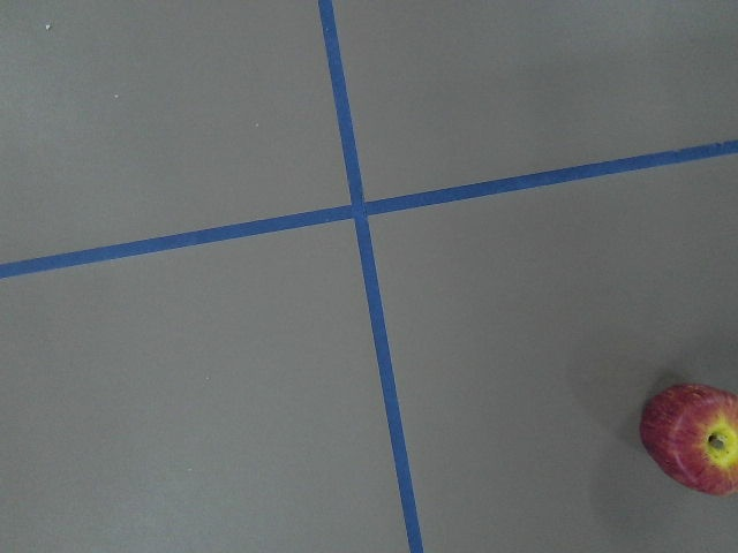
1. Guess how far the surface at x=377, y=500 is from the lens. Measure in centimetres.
Approximately 40.3 cm.
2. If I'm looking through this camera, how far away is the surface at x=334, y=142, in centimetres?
Approximately 39.7 cm.
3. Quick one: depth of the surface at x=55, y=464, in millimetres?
Approximately 404 mm.
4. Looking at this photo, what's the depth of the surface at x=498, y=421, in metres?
Approximately 0.401 m.
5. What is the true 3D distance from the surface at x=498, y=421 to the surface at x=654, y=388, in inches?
Approximately 4.7 in.
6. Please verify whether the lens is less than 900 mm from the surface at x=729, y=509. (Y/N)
Y.
